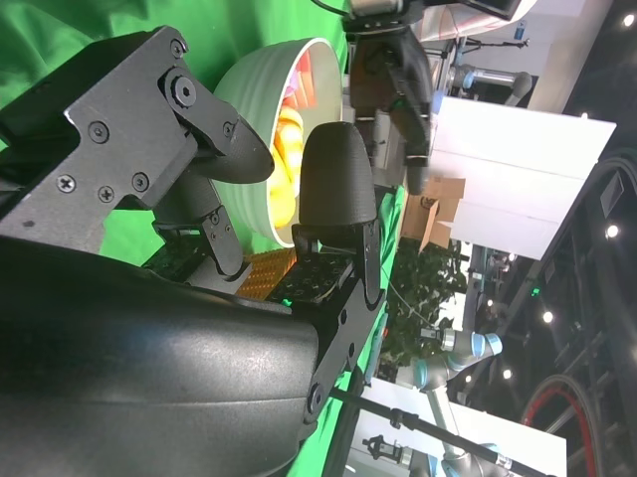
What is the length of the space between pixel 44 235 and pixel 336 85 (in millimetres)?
407

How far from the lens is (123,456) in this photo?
66mm

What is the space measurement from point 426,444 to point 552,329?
3.76 m

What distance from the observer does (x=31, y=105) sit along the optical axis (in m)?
0.08

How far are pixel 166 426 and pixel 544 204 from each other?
2.89 m

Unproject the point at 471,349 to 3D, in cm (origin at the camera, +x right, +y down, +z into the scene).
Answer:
(48.5, 36.9, 126.6)

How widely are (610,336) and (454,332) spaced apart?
11.061ft

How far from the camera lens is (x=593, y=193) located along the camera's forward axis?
4.40 m

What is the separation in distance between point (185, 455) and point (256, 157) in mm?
106

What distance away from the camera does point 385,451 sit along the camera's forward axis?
55.76 inches

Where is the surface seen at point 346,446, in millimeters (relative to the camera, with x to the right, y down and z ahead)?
(75, 677, 1240)

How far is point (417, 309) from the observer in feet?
15.12

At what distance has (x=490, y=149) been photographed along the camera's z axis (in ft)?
7.97

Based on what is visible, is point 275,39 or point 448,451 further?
point 448,451

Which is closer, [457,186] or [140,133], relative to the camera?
[140,133]

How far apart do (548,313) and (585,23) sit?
3355 millimetres

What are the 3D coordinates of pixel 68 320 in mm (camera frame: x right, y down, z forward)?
(-41, 13, 62)

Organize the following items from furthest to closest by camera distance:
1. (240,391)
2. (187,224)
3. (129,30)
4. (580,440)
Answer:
(580,440) → (129,30) → (187,224) → (240,391)

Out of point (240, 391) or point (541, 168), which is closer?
point (240, 391)

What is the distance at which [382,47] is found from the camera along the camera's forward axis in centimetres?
39.9

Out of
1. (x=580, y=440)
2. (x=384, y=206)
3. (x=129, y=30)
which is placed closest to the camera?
(x=129, y=30)

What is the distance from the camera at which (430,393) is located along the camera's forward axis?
1622 millimetres

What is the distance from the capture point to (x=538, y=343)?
4.93 m
